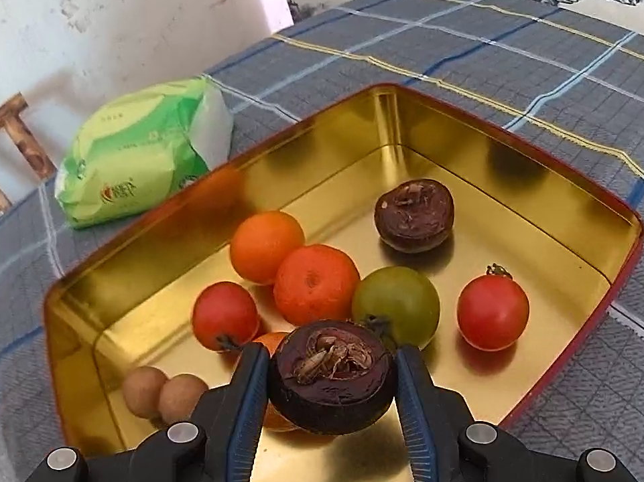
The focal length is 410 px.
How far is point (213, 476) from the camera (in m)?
0.069
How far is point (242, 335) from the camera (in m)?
0.179
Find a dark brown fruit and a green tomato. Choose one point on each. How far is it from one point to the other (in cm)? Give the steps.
Dark brown fruit: pixel (415, 214), depth ≈ 19.8 cm
Green tomato: pixel (396, 302), depth ≈ 15.5 cm
Gap across the image ≈ 4.0 cm
Depth gap = 19.8 - 15.5 = 4.3 cm
Distance = √(gap across the image² + depth gap²) = √(4.0² + 4.3²) = 5.9 cm
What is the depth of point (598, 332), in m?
0.159
